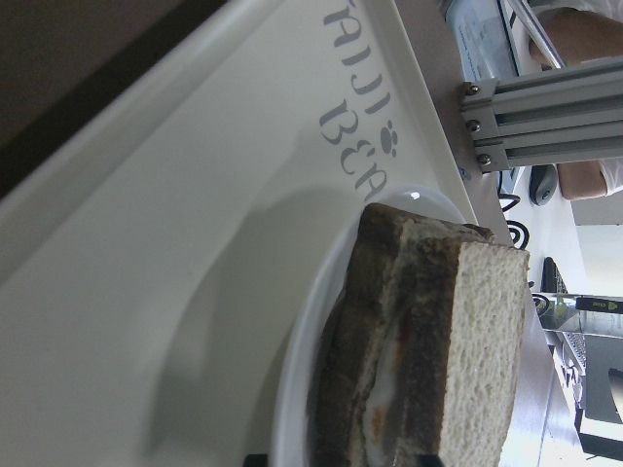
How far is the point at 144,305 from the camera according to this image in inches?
5.47

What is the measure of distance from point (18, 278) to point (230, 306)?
7.0cm

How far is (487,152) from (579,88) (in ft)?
0.253

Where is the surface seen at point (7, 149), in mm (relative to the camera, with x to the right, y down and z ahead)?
(-75, -21, 111)

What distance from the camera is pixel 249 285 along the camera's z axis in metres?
0.172

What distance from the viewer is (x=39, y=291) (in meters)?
0.116

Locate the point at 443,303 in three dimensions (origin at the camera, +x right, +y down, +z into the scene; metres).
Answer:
(0.047, 0.024, 0.160)

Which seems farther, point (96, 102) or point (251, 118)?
point (251, 118)

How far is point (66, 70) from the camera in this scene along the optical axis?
0.122 m

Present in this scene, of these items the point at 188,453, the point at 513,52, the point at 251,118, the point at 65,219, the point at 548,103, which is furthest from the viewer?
the point at 513,52

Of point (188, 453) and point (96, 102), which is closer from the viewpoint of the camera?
point (96, 102)

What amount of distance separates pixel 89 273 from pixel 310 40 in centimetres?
13.7

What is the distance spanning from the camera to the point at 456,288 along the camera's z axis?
0.160 meters

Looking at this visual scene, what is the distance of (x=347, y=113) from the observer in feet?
0.729

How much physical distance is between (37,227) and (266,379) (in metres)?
0.102

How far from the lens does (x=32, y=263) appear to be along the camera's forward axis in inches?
4.52

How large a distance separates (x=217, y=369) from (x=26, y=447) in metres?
0.061

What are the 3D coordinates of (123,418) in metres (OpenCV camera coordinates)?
(-0.055, 0.054, 0.133)

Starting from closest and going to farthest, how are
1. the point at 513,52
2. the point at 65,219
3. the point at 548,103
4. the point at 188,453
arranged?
the point at 65,219 → the point at 188,453 → the point at 548,103 → the point at 513,52

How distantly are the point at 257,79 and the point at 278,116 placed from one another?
0.017 metres

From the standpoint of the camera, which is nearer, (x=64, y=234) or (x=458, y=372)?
(x=64, y=234)

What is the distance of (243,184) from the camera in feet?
0.560

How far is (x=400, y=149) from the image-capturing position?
26.3 cm
